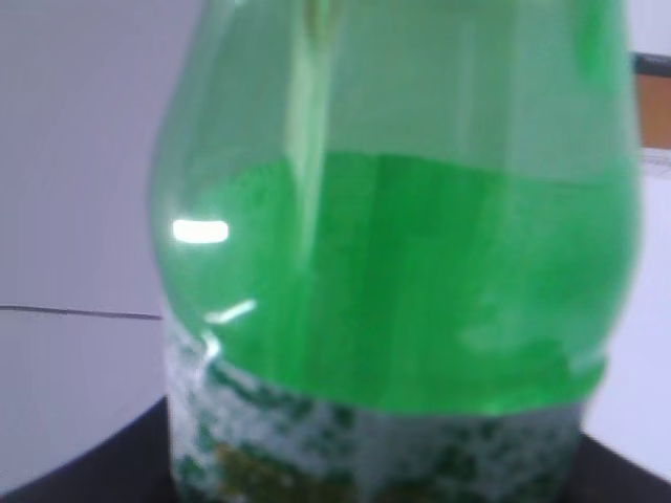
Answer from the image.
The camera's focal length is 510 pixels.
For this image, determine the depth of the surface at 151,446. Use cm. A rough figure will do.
Approx. 7cm.
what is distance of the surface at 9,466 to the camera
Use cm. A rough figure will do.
Approx. 38cm.
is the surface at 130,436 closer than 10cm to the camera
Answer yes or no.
Yes.
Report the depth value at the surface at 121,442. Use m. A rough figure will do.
Approx. 0.08m.
